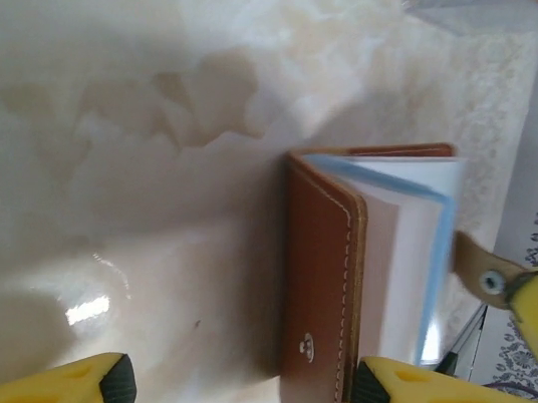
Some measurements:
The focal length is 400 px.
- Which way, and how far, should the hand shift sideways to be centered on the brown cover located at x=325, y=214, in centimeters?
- right by 2.3 centimeters
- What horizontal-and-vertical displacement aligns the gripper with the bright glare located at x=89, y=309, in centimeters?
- left by 3.9 centimeters, up by 1.0 centimeters
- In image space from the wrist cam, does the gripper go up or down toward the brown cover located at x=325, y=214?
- up
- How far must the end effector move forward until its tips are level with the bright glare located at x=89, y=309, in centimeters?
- 1.2 centimeters
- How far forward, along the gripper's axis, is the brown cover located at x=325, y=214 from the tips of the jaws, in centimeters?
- 3.4 centimeters
